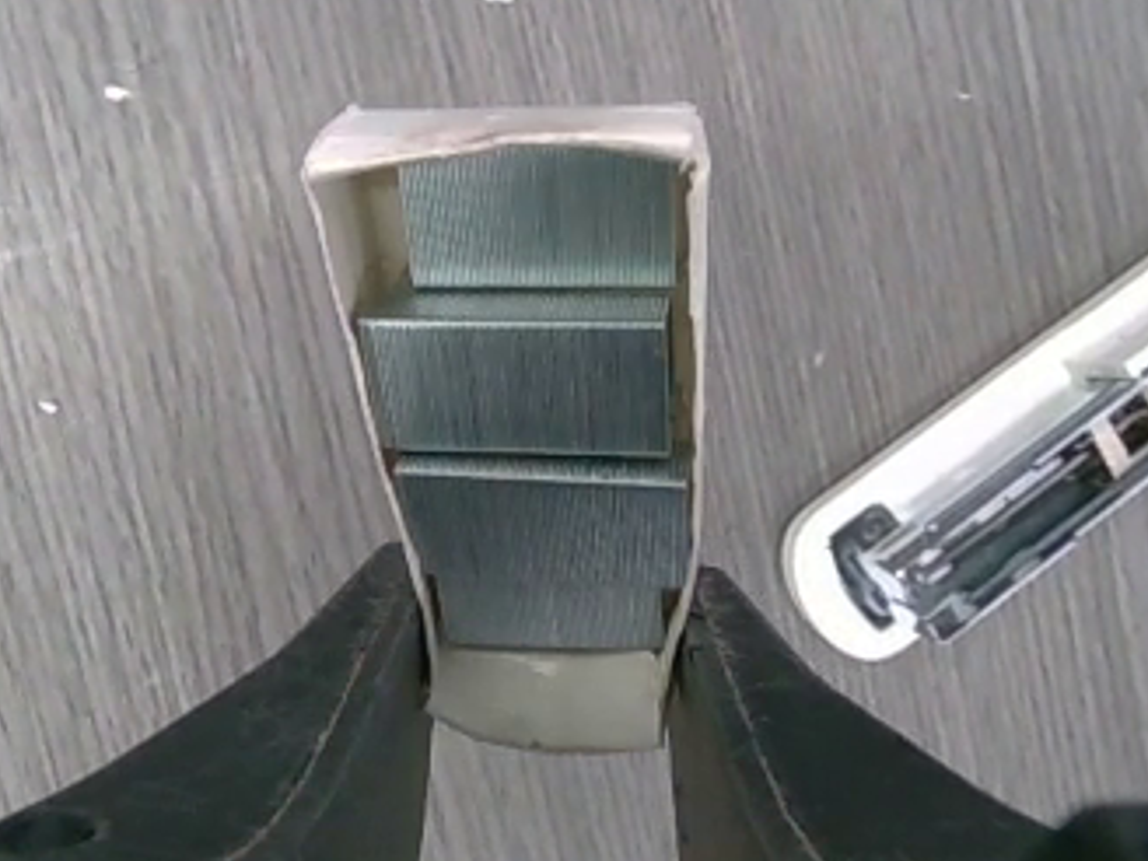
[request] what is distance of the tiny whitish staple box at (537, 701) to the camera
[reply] It's about 13.0 cm away.
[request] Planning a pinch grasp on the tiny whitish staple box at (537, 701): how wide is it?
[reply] Somewhere near 2.7 cm.
